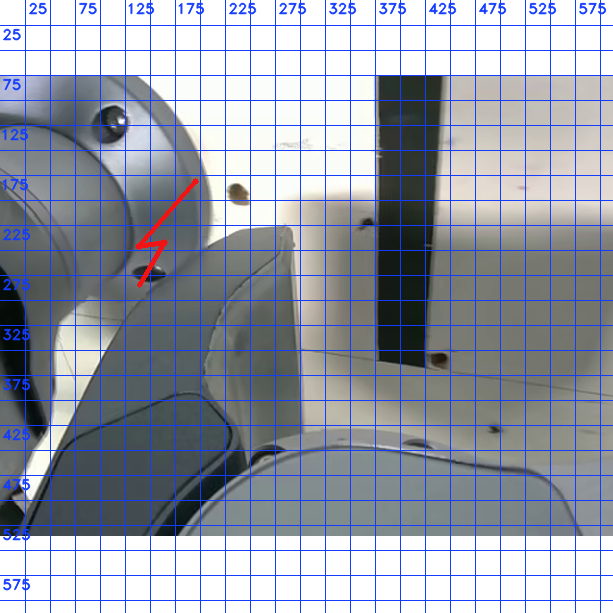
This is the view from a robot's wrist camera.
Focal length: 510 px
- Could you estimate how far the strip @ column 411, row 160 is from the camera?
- I'd estimate 0.163 metres.
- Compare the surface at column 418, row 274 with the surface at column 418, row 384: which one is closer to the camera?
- It looks like the surface at column 418, row 274 is nearer.
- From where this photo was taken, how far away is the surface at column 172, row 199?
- It's 0.181 metres away.
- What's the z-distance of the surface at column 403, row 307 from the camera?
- The depth is 0.198 metres.
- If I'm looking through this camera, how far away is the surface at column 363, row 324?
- It's roughly 0.208 metres from the lens.
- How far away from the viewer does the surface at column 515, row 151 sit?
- Approximately 0.153 metres.
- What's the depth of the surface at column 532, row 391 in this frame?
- Approximately 0.204 metres.
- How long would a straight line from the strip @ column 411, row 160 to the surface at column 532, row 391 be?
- They're about 0.107 metres apart.
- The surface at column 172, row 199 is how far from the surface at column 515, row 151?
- My estimate is 0.117 metres.
